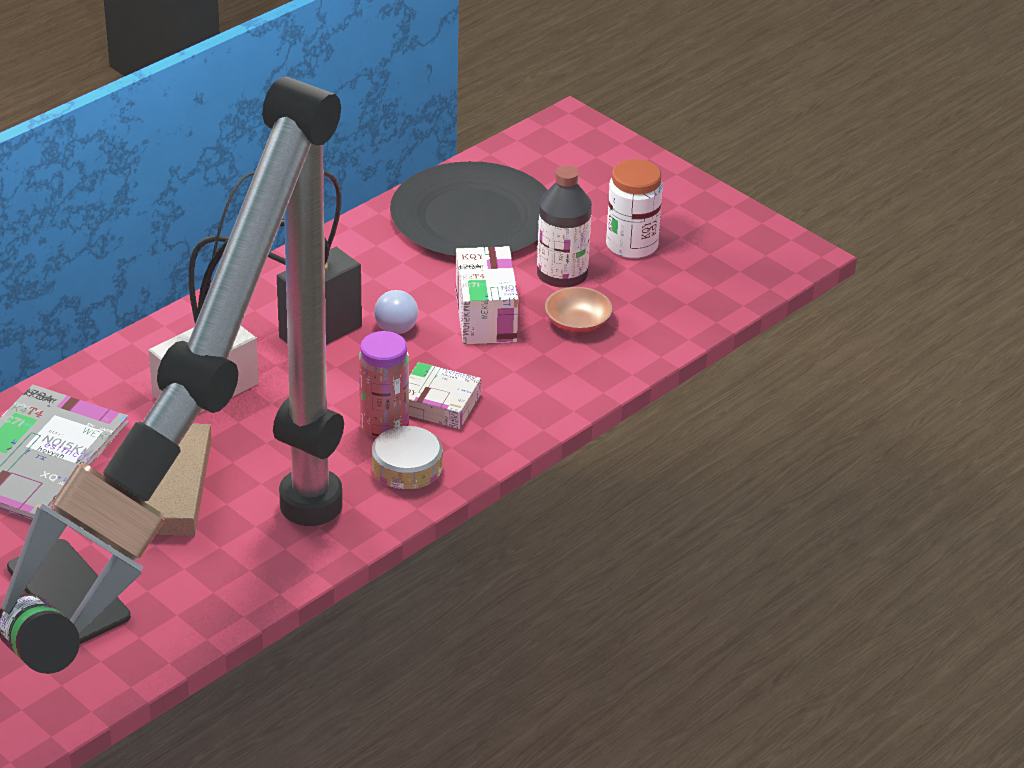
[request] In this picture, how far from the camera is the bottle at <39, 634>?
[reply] About 2.42 meters.
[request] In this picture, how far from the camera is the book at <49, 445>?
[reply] About 3.00 meters.
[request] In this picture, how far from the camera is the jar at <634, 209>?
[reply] About 3.28 meters.
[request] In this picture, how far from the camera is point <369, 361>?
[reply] About 2.96 meters.
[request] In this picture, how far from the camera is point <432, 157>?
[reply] About 3.90 meters.
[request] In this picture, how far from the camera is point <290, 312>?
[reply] About 2.74 meters.
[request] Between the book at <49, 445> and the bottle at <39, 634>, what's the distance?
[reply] About 0.61 meters.
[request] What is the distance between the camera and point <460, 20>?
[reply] About 5.56 meters.
